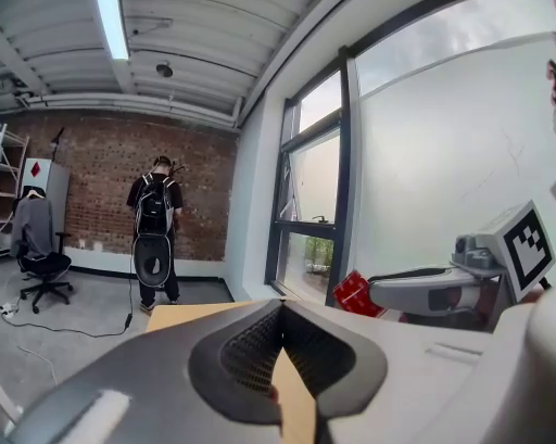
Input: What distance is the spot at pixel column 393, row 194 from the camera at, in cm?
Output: Approx. 75.8 cm.
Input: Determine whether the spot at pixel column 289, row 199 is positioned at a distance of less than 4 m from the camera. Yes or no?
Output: Yes.
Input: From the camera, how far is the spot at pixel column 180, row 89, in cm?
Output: Approx. 186.3 cm.
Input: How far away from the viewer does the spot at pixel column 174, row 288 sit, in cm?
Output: Approx. 157.6 cm.
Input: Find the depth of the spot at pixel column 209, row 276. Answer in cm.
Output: Approx. 255.6 cm.
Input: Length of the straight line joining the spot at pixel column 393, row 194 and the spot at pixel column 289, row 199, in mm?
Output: Approx. 1139 mm.
